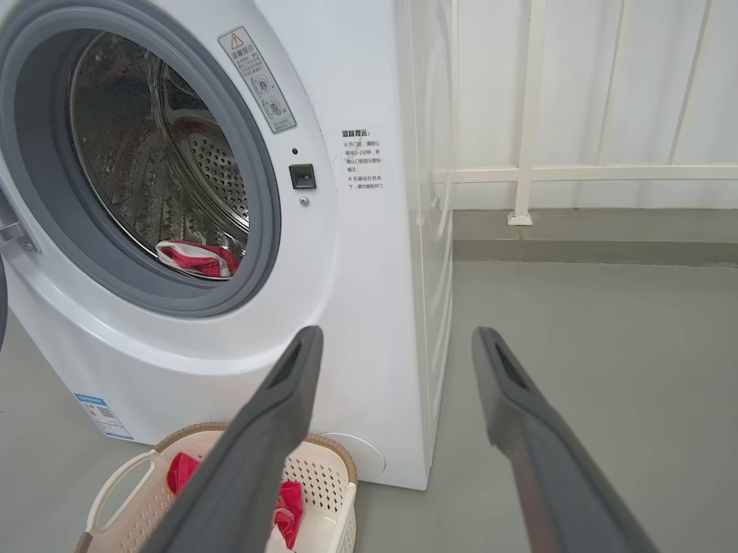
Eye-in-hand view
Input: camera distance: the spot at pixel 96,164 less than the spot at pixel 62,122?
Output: No.
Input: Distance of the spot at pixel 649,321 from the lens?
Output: 29.9in.
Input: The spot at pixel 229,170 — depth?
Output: 29.4in.
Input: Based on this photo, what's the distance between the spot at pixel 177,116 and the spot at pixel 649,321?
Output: 40.8in.
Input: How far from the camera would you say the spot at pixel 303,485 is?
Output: 20.5in.
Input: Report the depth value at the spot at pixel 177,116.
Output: 28.7in.
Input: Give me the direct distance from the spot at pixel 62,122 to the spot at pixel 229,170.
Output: 12.2in.
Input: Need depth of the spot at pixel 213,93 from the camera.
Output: 12.6in.
